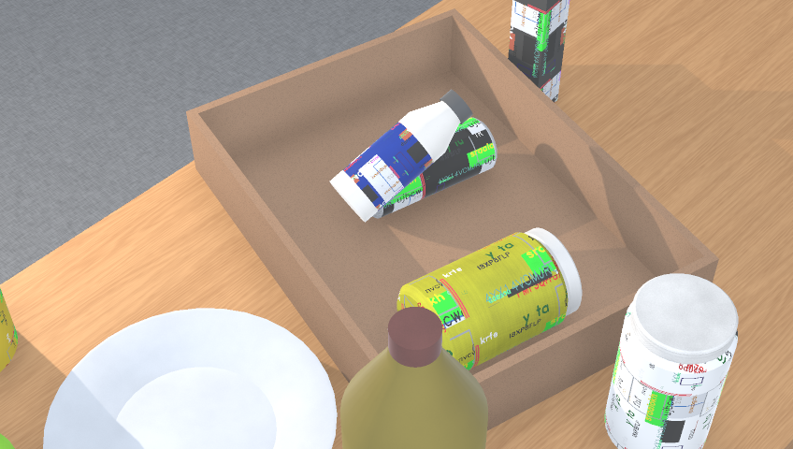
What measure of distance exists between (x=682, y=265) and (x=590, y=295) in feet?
0.278

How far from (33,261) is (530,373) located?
3.835ft

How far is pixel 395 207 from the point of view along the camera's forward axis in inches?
44.52

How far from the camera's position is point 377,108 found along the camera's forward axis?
1257 mm

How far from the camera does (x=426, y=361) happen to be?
0.671 metres

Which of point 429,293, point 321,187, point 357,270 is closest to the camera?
point 429,293

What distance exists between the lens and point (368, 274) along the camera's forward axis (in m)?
1.104

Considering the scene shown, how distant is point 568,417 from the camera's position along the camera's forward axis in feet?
3.288

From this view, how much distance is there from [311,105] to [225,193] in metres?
0.142

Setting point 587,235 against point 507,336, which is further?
point 587,235

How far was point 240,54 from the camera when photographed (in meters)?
2.268

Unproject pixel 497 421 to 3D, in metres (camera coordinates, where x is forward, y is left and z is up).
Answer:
(0.992, -0.081, -0.159)

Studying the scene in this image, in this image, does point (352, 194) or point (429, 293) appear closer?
point (429, 293)

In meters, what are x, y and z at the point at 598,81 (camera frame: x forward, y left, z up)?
(1.289, -0.212, 0.150)

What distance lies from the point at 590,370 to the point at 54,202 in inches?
48.49

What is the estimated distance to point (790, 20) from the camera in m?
1.359

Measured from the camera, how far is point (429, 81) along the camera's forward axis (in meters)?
1.285
